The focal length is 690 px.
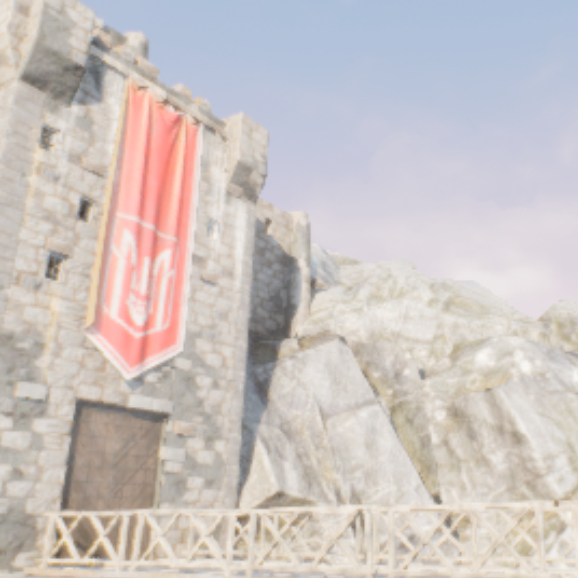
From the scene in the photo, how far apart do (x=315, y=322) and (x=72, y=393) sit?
13.7m

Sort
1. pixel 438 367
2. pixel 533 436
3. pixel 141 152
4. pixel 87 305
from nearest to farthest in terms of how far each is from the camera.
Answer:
pixel 87 305 < pixel 141 152 < pixel 533 436 < pixel 438 367

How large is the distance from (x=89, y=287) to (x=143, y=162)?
13.8 feet

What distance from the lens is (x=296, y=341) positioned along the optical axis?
2889 cm

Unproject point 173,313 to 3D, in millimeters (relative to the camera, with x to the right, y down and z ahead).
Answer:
(-3281, 724, 21528)

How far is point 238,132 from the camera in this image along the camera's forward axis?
81.3 ft

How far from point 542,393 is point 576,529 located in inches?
784

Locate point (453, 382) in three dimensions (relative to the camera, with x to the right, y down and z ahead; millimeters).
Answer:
(7411, 4137, 29803)

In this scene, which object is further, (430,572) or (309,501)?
(309,501)

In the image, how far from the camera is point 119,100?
844 inches

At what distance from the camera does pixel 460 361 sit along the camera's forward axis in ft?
99.6

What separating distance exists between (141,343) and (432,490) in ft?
43.8

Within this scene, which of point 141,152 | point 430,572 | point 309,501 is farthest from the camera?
point 309,501

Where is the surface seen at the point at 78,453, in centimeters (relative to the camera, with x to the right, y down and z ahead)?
(-516, 418, 1873)

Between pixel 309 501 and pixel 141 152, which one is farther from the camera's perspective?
pixel 309 501

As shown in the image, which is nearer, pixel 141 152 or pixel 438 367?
pixel 141 152

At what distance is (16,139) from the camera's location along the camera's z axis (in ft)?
61.1

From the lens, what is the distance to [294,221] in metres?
32.2

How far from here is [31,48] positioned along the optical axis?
1897 centimetres

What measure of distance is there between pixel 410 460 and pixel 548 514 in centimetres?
555

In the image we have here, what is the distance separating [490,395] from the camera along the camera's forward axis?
28107mm

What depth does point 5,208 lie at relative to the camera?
1808 centimetres

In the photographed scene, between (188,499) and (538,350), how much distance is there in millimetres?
16921
